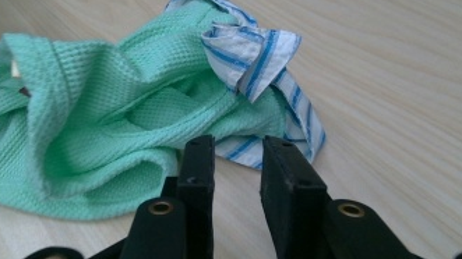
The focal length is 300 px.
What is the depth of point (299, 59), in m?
0.203
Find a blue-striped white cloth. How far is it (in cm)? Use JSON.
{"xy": [250, 50], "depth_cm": 13.6}
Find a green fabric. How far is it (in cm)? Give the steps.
Position in the image: (73, 159)
Edges: (93, 41), (124, 212)
Span in the image = √((124 - 93)² + (212 - 41)²) = 174 px
True span ≈ 8.4 cm
Distance = focal length · true span / span in the image = 300 · 8.4 / 174 = 14.5 cm
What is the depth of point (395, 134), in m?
0.169
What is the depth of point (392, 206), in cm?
14.9
